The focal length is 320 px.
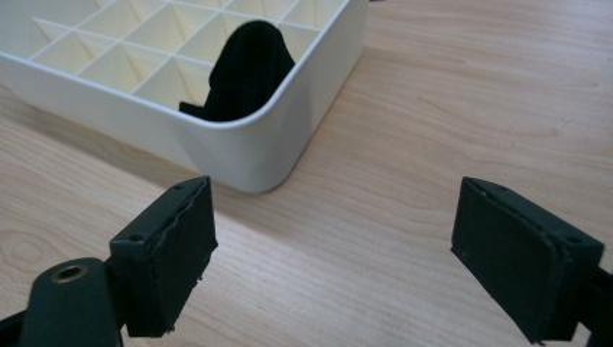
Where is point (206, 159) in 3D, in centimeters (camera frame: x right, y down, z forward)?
(-6.0, -0.8, 18.8)

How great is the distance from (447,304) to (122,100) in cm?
20.5

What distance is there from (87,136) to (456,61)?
12.73 inches

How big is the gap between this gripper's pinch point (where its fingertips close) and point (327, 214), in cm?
9.2

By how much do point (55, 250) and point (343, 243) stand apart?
0.188m

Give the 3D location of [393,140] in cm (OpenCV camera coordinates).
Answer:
(6.5, -2.4, 23.1)

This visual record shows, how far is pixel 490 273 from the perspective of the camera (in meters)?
0.079

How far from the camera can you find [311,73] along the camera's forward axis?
0.609 feet

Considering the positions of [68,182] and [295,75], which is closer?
[295,75]

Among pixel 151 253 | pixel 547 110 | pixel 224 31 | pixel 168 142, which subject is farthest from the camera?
pixel 224 31

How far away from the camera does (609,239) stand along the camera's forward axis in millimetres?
177

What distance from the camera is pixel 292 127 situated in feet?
0.620

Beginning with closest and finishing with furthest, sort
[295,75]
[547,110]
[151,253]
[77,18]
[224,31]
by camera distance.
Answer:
[151,253] < [295,75] < [547,110] < [224,31] < [77,18]

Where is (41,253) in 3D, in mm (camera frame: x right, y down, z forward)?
(-174, 53, 205)

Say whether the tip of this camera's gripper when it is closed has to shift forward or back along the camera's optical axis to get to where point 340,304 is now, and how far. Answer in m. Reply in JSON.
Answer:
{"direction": "forward", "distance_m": 0.058}

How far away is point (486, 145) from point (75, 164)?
31.1 centimetres

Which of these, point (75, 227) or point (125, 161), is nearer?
point (75, 227)

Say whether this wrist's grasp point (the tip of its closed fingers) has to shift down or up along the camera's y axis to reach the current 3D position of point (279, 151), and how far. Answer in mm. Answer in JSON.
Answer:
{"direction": "up", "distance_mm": 20}

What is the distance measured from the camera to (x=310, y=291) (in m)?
0.176

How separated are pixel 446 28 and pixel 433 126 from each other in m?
0.131

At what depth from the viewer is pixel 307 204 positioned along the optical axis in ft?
0.679

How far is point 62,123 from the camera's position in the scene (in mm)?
276

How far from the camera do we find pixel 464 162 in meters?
0.214

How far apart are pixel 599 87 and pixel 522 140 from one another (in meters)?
0.089

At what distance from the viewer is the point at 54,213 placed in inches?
8.75

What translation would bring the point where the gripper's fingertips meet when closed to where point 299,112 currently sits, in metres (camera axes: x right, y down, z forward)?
(-0.012, -0.044, 0.078)

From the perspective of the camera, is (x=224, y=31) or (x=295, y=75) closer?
(x=295, y=75)
